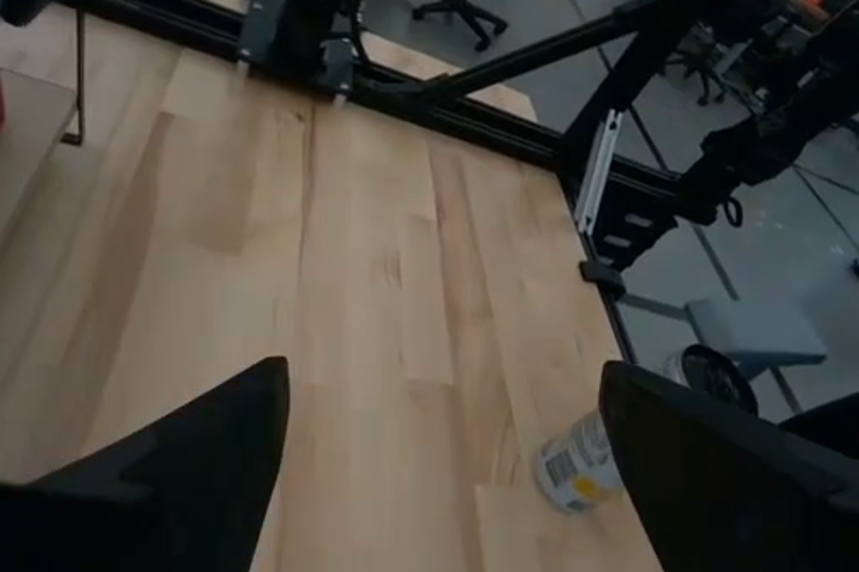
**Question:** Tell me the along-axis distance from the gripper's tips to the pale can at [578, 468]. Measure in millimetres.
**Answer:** Around 226 millimetres

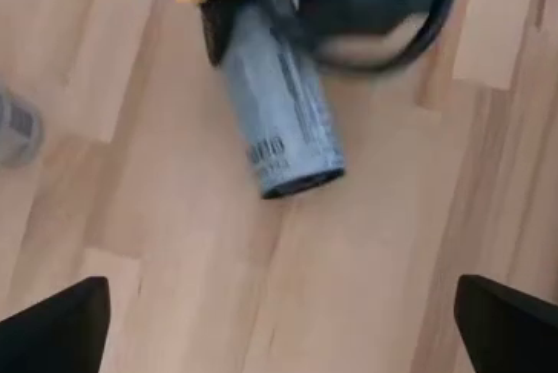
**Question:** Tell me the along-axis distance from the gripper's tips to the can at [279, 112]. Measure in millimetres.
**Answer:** Around 188 millimetres

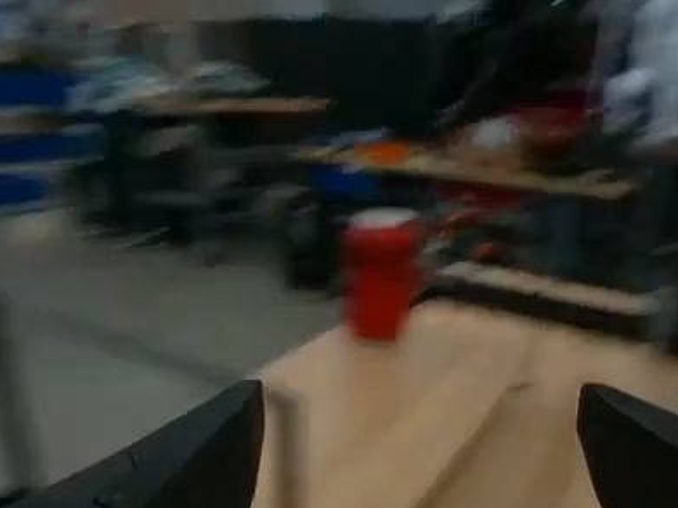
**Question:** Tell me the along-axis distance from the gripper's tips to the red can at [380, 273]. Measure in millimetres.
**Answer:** Around 412 millimetres

